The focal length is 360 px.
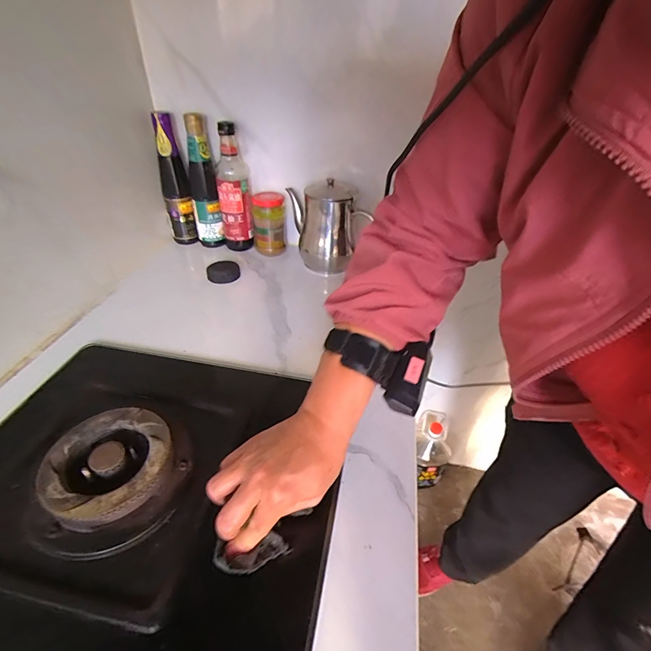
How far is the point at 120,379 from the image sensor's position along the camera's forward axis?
50.0 centimetres

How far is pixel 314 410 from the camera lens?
0.348m

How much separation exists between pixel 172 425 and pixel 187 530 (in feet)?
0.392

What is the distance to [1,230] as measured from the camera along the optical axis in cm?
51.0

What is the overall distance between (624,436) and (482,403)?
2.864 feet

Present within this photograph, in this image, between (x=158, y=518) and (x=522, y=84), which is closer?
(x=522, y=84)

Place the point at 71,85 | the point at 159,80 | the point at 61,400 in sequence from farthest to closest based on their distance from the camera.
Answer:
1. the point at 159,80
2. the point at 71,85
3. the point at 61,400

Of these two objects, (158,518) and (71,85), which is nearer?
(158,518)

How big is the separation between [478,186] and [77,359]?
1.838 ft

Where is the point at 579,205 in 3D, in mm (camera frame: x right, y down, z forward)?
(137, -65, 194)

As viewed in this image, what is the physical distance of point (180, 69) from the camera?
0.792 metres

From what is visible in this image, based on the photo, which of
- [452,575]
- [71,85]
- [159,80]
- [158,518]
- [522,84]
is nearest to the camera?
[522,84]

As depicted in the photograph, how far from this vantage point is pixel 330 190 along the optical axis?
68.6 cm

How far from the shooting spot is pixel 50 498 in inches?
13.18

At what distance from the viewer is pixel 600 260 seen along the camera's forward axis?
18.4cm

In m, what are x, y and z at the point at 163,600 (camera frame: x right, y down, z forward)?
(-0.135, 0.230, 0.300)

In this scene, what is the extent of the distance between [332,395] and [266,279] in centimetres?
43.3

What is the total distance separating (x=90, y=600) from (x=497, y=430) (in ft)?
3.359

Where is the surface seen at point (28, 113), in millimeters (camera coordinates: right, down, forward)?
(-535, -383, 649)

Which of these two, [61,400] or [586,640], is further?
[586,640]

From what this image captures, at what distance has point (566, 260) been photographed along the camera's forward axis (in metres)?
0.200

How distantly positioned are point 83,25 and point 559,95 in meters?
0.635

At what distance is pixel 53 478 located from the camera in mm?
349
